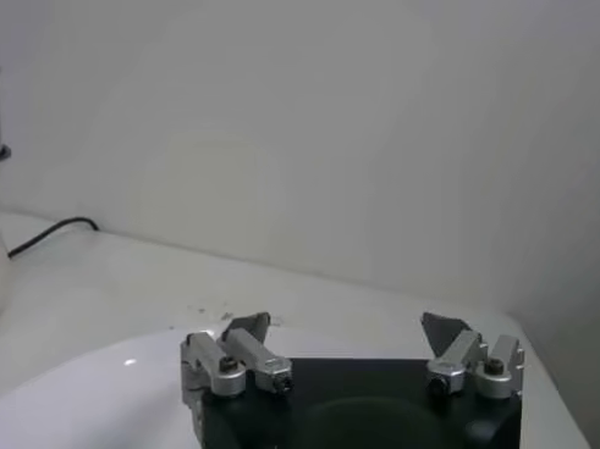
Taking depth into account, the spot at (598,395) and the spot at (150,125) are 73.4 centimetres apart.
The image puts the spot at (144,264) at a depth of 54.6 centimetres.
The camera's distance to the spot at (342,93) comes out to 51.3 centimetres.
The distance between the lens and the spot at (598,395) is 52.8 centimetres.
